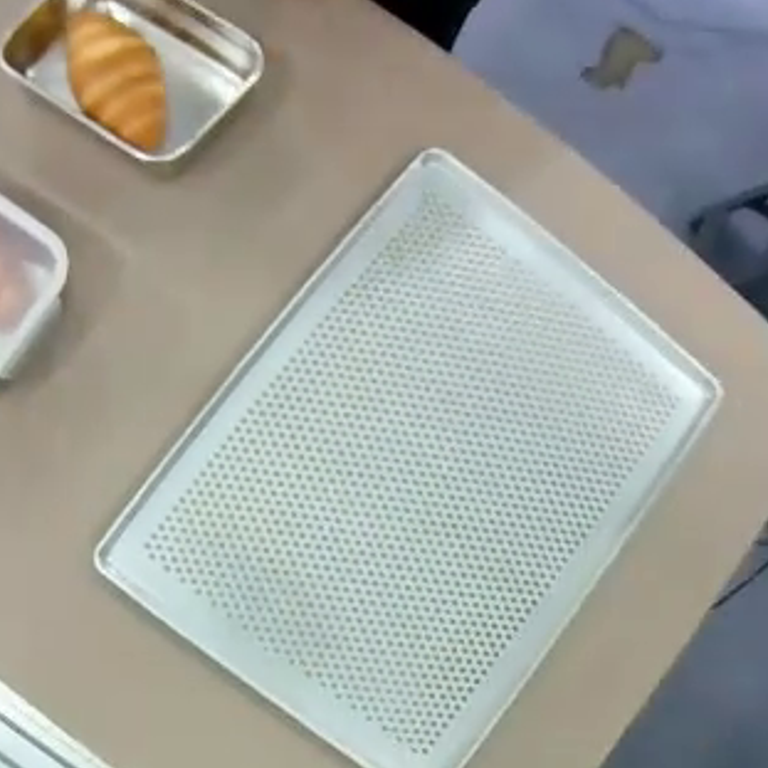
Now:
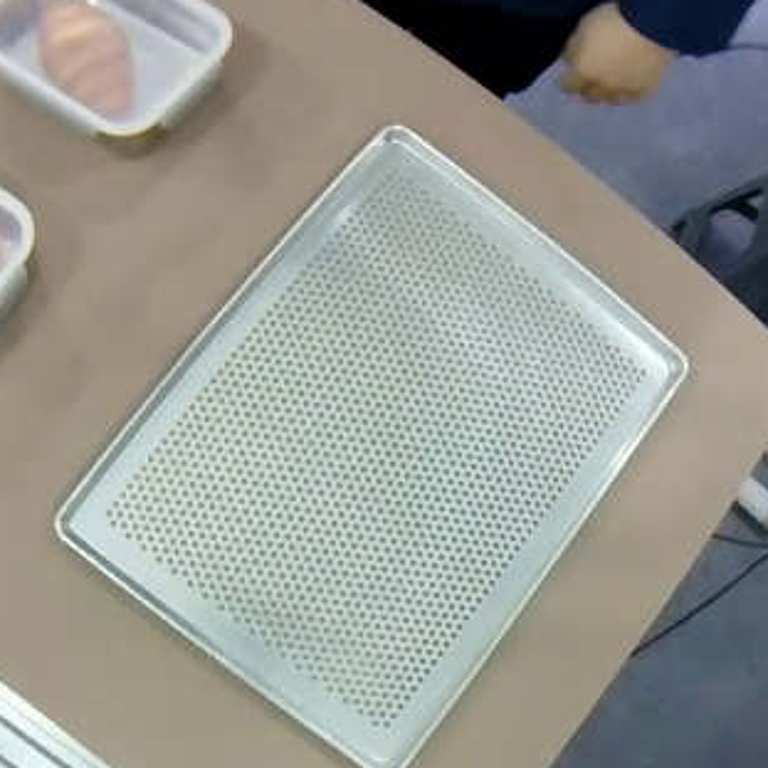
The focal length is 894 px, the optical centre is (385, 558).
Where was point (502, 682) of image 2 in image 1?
[539, 708]
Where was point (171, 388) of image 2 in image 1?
[209, 419]
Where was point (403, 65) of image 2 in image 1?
[437, 84]
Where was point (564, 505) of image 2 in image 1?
[600, 532]
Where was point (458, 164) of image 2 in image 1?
[493, 187]
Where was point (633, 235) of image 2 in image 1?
[667, 259]
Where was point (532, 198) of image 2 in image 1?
[567, 222]
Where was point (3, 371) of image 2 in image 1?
[37, 401]
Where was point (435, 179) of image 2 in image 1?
[471, 202]
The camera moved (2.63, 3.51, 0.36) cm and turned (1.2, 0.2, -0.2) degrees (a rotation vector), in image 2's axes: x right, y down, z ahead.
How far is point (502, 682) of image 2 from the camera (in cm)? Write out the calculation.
In image 1: (539, 708)
Lens distortion: small
Corrected for the turn = (539, 708) rotated by (-1.2, -0.2, 0.2) degrees = (536, 728)
Disparity in y = 728 - 682 = 46 px
Pixels from centre = 728 - 558 = 170 px
Depth = (focal length · move down - pixels from centre · move ahead) / disparity = (894 · 3.51 - 170 · 0.36) / 46 = (3137.94 - 61.2) / 46 = 3076.74 / 46 = 66.9 cm
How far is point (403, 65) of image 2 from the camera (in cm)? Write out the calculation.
In image 1: (437, 84)
Lens distortion: too large to triangulate
Depth ≈ 65.9 cm
